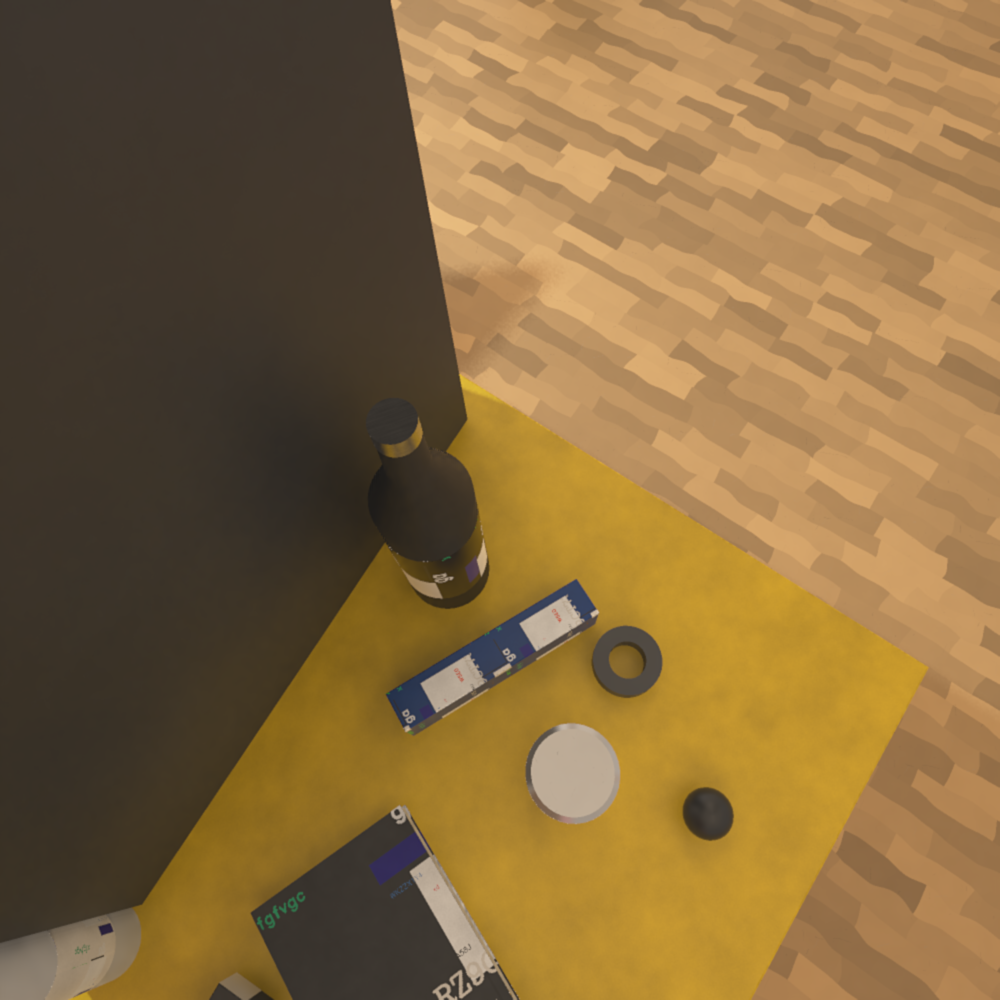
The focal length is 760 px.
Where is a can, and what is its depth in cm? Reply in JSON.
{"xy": [572, 773], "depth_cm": 52.8}
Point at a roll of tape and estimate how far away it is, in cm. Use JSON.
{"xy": [641, 646], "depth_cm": 66.0}
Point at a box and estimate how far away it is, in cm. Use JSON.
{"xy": [492, 658], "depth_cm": 63.4}
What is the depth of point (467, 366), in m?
1.669
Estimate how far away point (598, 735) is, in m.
0.538
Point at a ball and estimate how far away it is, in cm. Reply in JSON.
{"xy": [708, 813], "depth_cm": 59.0}
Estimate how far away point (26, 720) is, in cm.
38.0
